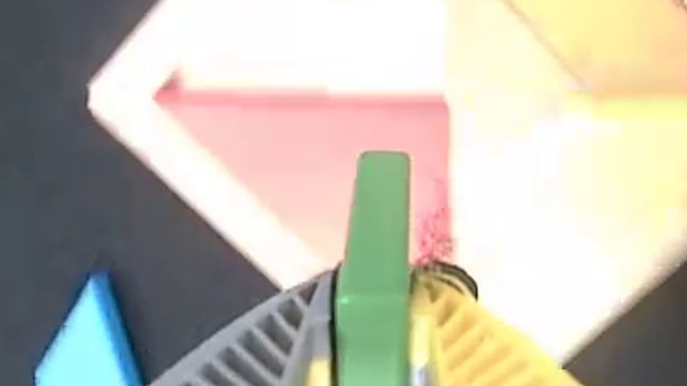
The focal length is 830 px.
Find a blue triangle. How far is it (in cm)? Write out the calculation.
Pixel: (87, 375)
Opposite edges: (59, 332), (138, 378)
Size in the image = √((138 - 59)² + (378 - 332)²) = 91 px
True size ≈ 2.5 cm
Distance = focal length × true size / size in the image = 830 × 2.5 / 91 = 22.8 cm
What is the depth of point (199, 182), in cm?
20.9
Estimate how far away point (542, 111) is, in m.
0.193
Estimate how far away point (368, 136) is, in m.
0.200
